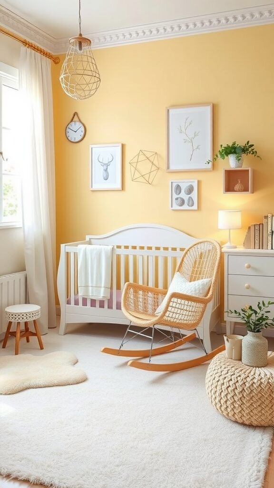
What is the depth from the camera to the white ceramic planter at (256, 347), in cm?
234.8
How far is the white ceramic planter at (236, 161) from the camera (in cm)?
366.2
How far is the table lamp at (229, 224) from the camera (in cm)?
360.7
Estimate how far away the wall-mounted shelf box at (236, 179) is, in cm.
376.2
